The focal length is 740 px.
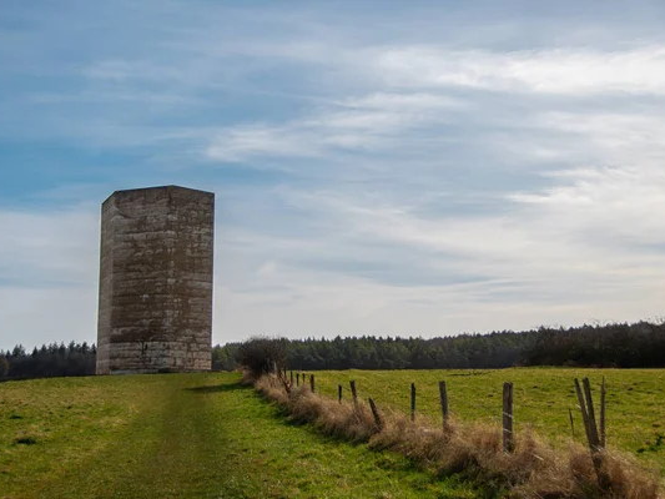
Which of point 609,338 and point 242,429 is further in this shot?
point 609,338

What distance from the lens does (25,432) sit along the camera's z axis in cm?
2161

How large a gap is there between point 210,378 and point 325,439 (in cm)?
2769

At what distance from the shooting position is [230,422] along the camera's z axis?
23457 millimetres

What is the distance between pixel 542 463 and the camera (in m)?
10.5

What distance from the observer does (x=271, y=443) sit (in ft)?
58.3

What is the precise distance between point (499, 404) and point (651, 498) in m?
20.0

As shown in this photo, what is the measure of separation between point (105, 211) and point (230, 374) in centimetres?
2400

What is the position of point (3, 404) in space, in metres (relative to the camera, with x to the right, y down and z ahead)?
(-13.36, 6.30, 29.76)

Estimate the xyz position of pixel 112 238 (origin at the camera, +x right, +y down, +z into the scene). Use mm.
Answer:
(-17860, -862, 59851)

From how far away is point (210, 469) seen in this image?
15.3 m

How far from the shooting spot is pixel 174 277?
2273 inches

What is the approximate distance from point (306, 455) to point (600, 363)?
179 feet

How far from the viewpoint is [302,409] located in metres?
21.7

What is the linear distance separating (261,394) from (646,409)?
48.7 ft

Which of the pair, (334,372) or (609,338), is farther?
(609,338)

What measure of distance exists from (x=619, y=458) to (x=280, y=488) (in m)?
5.83

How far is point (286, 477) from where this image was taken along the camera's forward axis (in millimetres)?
13673

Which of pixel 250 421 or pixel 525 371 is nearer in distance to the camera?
pixel 250 421

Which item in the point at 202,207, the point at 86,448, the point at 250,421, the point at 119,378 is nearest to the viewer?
the point at 86,448

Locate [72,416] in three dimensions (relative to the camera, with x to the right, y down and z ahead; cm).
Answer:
(-917, 589, 2598)

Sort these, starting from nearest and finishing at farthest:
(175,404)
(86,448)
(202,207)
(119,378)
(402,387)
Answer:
(86,448) → (175,404) → (402,387) → (119,378) → (202,207)

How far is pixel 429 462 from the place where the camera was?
12.8 metres
